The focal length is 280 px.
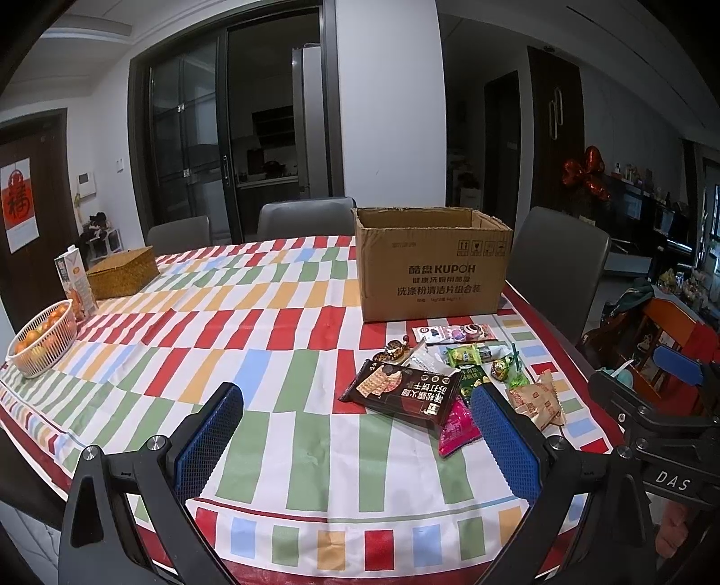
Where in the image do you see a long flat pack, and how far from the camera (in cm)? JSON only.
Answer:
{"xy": [455, 333], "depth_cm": 38.1}

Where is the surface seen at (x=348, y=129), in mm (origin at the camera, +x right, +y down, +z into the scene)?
(-48, -978, 1306)

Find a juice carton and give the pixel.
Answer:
(74,281)

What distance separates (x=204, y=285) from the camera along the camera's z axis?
598 millimetres

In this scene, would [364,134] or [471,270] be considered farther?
[364,134]

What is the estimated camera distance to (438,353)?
36.0cm

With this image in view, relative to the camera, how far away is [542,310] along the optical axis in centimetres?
77.1

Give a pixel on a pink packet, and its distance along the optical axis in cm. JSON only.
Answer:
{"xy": [457, 425], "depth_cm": 23.1}

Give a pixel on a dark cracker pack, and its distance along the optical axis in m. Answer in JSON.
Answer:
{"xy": [401, 389], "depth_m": 0.269}

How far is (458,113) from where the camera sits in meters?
3.185

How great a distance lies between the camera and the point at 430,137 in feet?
4.316

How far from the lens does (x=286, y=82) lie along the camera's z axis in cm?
263.8

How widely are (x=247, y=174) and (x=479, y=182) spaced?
324.1 cm

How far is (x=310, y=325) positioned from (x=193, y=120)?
1859 mm

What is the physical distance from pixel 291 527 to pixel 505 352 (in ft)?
1.063

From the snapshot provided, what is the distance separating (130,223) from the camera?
5.069 feet

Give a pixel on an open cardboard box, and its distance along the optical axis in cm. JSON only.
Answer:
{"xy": [432, 266], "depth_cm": 38.1}

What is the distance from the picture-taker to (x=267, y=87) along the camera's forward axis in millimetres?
2667

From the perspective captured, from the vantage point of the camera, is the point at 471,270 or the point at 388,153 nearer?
the point at 471,270

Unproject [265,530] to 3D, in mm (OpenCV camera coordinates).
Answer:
(-75, 185, 163)

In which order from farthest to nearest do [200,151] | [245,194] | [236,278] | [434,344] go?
[245,194]
[200,151]
[236,278]
[434,344]

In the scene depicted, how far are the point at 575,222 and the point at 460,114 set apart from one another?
12.225 ft

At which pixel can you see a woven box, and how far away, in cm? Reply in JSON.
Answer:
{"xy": [122, 272], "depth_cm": 55.4}
